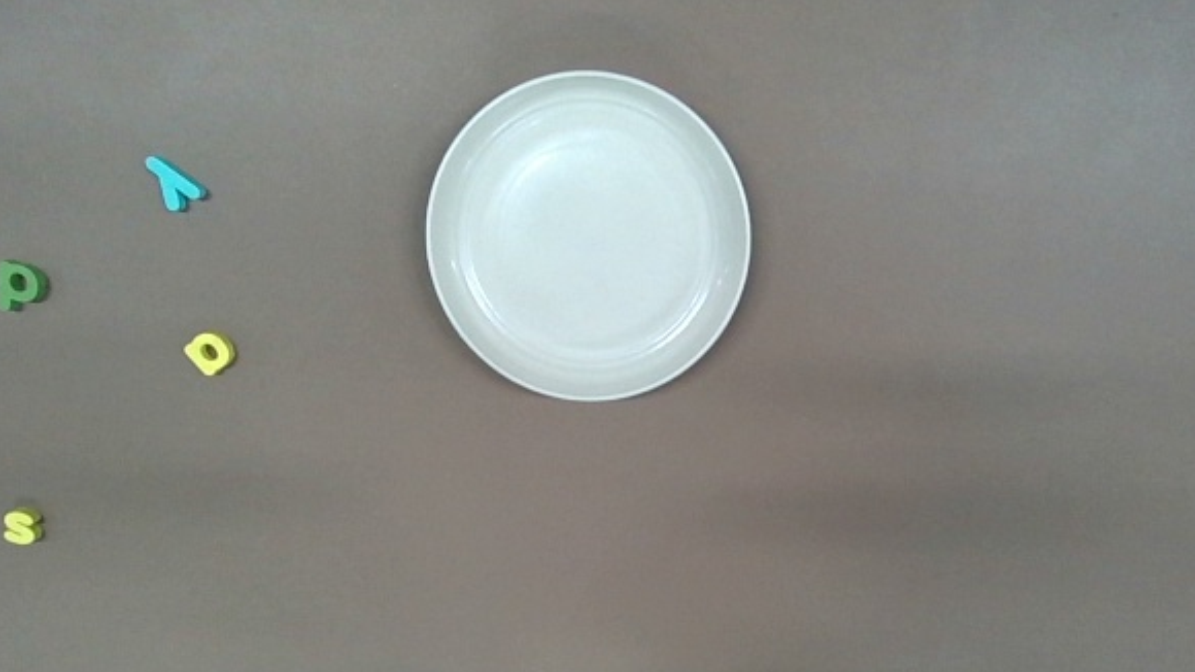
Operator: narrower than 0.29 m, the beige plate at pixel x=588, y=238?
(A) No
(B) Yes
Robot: (B) Yes
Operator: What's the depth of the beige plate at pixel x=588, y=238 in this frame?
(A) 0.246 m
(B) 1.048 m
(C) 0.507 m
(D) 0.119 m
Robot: (C) 0.507 m
